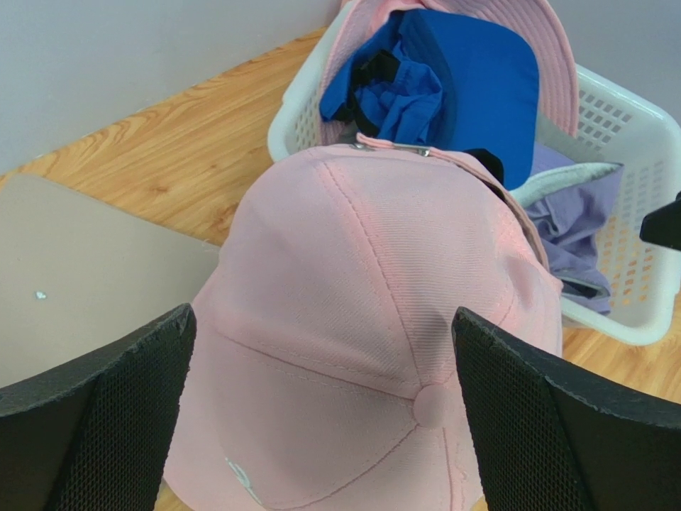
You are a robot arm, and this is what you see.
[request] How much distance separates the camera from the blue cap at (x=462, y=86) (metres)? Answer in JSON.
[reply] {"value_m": 0.449}
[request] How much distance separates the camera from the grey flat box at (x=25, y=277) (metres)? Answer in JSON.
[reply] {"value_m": 0.366}
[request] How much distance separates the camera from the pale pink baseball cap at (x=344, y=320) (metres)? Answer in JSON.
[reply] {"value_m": 0.150}
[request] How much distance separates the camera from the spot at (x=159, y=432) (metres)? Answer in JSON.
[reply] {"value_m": 0.116}
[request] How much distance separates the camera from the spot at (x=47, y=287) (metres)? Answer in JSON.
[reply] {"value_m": 0.366}
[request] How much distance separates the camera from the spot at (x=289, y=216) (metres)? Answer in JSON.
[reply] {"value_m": 0.160}
